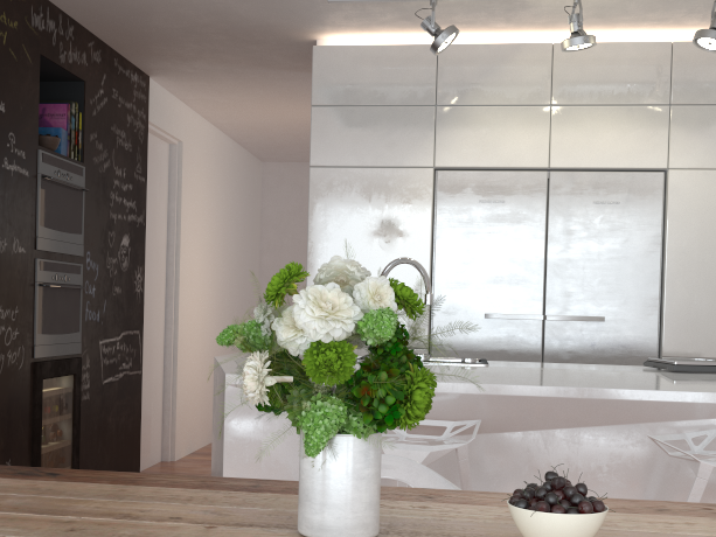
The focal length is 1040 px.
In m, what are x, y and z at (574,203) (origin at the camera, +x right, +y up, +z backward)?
(1.06, 0.32, -5.21)

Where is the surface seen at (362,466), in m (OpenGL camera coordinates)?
(0.01, -0.31, -1.59)

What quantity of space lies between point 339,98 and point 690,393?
2689 millimetres

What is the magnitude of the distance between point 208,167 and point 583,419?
5162mm

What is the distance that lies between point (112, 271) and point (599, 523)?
4.64 meters

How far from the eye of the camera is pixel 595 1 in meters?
4.79

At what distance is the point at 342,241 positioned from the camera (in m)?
5.31

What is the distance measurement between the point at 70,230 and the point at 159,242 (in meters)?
1.87

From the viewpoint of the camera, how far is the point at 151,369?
270 inches

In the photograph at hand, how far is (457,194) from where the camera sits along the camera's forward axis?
5.27m

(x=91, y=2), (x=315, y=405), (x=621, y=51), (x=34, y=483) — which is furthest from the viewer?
(x=621, y=51)

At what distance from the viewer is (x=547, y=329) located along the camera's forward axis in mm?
5196

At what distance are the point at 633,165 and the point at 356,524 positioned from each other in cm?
395

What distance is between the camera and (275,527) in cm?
167

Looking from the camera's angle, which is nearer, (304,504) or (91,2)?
(304,504)

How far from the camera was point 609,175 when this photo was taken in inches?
205

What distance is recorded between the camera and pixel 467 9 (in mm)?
4933

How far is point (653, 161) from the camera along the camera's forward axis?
5.17 metres

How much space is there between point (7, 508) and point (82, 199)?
3727mm

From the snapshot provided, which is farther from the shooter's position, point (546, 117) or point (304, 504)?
point (546, 117)

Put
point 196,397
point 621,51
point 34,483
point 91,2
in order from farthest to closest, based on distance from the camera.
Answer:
1. point 196,397
2. point 621,51
3. point 91,2
4. point 34,483

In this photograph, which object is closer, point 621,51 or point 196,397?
point 621,51

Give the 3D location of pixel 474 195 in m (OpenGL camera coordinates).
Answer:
(0.58, 0.36, -5.26)
